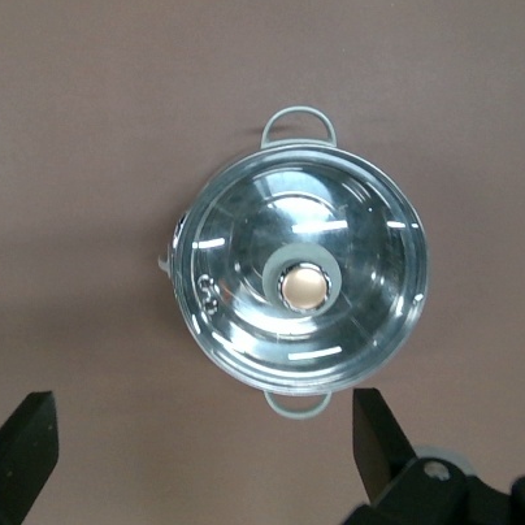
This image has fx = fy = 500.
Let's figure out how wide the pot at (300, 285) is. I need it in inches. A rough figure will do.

10 inches.

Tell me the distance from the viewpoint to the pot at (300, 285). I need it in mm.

423 millimeters.

